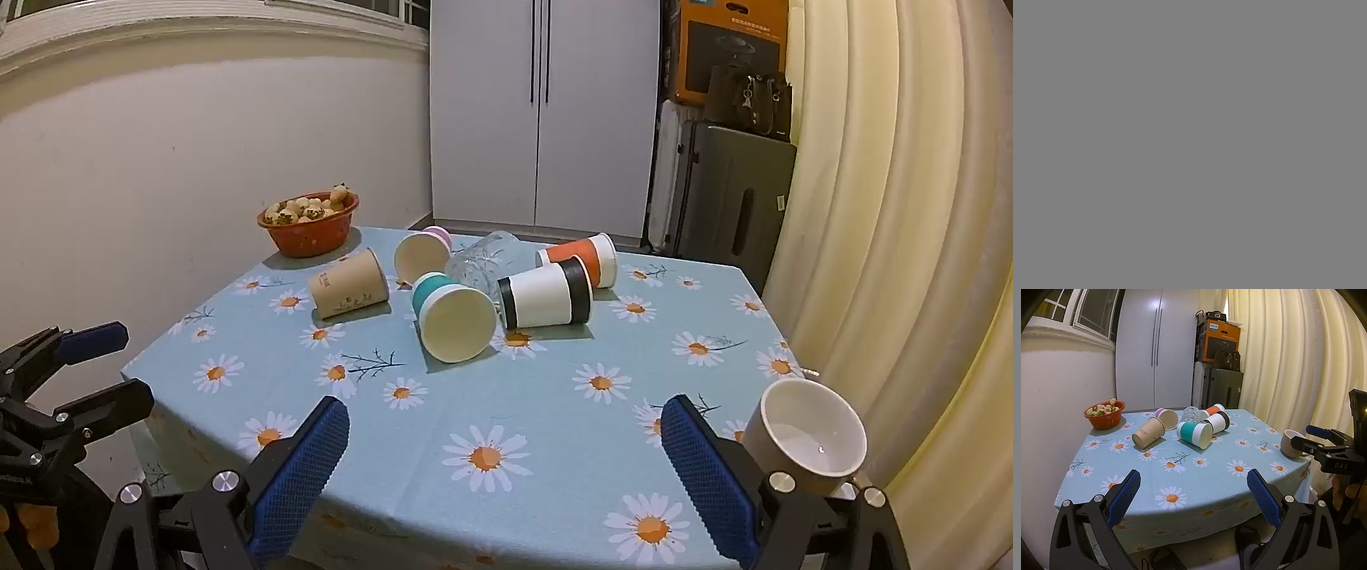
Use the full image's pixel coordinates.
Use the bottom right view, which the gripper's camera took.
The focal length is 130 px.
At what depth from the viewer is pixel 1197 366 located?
5.076 feet

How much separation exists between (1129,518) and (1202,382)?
1.550 m

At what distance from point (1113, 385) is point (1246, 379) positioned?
5.106 feet

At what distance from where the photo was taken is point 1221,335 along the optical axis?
1.194m

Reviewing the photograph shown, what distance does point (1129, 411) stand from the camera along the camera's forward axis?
1623mm

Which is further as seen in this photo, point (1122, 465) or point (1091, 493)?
point (1122, 465)

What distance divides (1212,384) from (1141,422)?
1018 mm

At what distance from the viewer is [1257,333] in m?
0.973

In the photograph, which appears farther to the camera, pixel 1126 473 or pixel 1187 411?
pixel 1187 411

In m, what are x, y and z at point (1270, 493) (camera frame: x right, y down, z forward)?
(0.050, 0.040, 0.071)

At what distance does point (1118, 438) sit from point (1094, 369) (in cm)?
91.4

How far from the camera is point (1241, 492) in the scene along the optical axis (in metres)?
0.256

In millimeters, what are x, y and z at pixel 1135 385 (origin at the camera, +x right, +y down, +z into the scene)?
(-743, -602, 1482)

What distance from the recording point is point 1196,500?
0.237 metres

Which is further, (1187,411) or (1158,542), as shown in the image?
(1187,411)

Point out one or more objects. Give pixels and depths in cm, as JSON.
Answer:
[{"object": "blue daisy-print tablecloth", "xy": [1194, 468], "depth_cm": 31.6}]

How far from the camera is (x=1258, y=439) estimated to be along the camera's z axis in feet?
1.529

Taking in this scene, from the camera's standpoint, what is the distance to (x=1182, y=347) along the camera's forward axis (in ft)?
4.628
